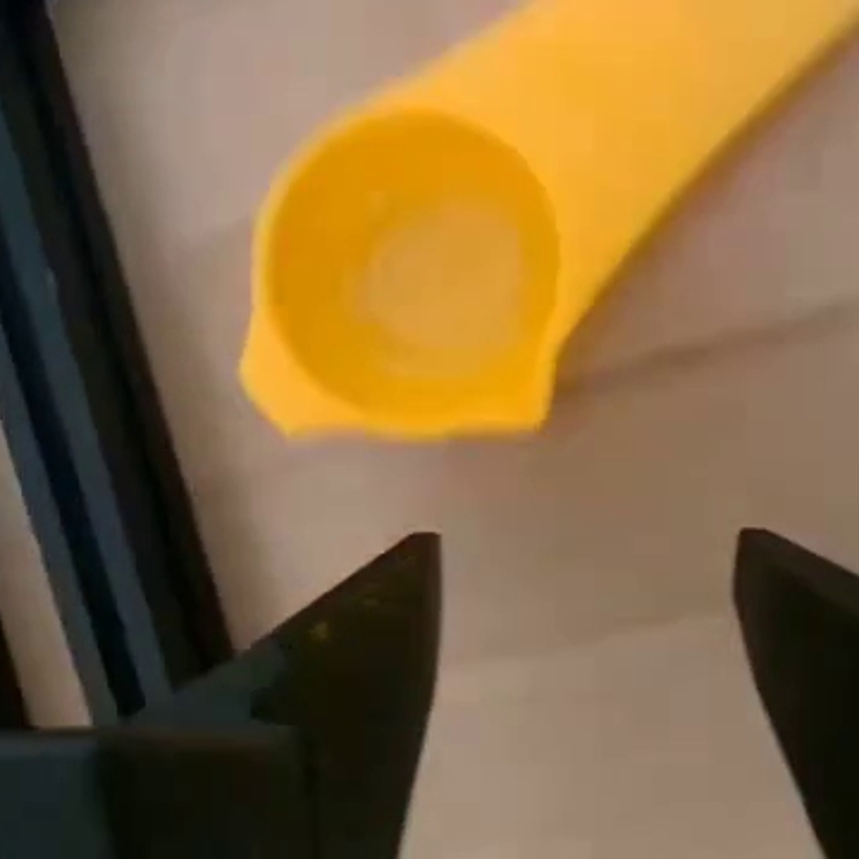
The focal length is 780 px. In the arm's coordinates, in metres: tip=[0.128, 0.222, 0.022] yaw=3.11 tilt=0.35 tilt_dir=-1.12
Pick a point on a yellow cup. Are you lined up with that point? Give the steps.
Yellow cup: at (461, 211)
Going straight down, the gripper lands at: (610, 533)
Offset right in the picture ≈ -0.026 m
Offset up in the picture ≈ 0.059 m
Picture right, in the arm's axes = (cos(yaw), sin(yaw)) = (cos(3.11), sin(3.11)) = (-1.000, 0.032)
Picture up, in the arm's axes = (-sin(yaw), cos(yaw)) = (-0.032, -1.000)
Move = offset right × picture right + offset up × picture up = -0.026 × (-1.000, 0.032) + 0.059 × (-0.032, -1.000) = (0.024, -0.060) m
Goal = tip + move = (0.128, 0.222) + (0.024, -0.060) = (0.152, 0.162) m
Length of the move = √(0.024² + (-0.060)²) = 0.065 m
Lined up (within 0.02 m)? 0.065 ≥ 0.02, so no
